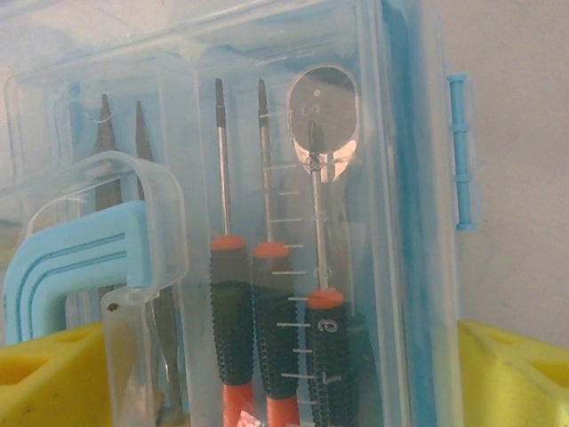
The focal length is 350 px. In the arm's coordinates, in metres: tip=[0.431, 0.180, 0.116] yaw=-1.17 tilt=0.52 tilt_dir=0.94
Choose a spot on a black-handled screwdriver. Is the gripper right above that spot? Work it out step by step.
Black-handled screwdriver: at (232, 309)
Spot straight below the gripper: (292, 332)
Offset right in the picture ≈ -0.017 m
Offset up in the picture ≈ 0.006 m
Picture right, in the arm's axes = (cos(yaw), sin(yaw)) = (cos(-1.17), sin(-1.17)) = (0.390, -0.921)
Picture up, in the arm's axes = (-sin(yaw), cos(yaw)) = (0.921, 0.390)
Move = offset right · picture right + offset up · picture up = -0.017 · (0.390, -0.921) + 0.006 · (0.921, 0.390) = (-0.001, 0.018) m
Target = tip + move = (0.431, 0.180) + (-0.001, 0.018) = (0.430, 0.198) m
Distance to move = √((-0.001)² + 0.018²) = 0.018 m
Lined up (within 0.02 m)? 0.018 < 0.02, so yes
